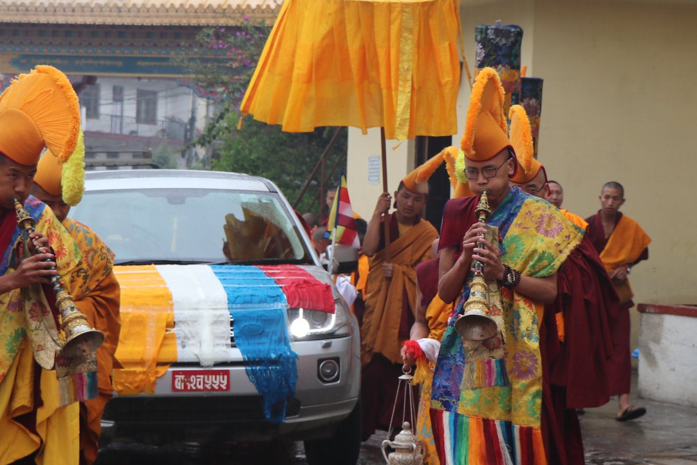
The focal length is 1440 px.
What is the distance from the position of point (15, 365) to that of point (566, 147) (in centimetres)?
957

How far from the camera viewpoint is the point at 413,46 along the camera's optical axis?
8.19m

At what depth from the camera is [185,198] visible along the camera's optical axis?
9.18 metres

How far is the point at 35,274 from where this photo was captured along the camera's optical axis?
511cm

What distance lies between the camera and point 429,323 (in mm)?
6218

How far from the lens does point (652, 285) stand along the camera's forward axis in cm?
1443

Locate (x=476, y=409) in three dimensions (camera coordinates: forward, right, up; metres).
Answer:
(5.56, 0.49, -0.68)

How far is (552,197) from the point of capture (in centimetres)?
995

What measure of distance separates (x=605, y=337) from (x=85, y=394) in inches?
85.0

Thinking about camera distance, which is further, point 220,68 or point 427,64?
point 220,68

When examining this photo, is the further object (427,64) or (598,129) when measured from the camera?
(598,129)

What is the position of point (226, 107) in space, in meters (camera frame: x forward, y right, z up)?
(21.94, -1.84, 1.90)

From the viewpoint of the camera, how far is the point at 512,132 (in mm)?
5902

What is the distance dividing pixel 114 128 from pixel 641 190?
94.2 ft

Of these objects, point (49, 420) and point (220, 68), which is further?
point (220, 68)

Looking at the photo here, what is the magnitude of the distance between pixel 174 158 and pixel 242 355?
2646 centimetres

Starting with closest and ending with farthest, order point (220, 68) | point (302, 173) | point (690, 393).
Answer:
point (690, 393)
point (302, 173)
point (220, 68)

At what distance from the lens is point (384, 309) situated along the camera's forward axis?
9.26m

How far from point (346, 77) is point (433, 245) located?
3.89 feet

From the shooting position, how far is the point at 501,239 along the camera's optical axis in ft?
18.5

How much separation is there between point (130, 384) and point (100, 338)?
2.91m

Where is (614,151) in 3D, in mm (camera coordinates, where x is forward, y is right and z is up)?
(14319, 2653, 804)

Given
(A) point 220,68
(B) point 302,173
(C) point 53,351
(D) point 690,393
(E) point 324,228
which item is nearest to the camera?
(C) point 53,351
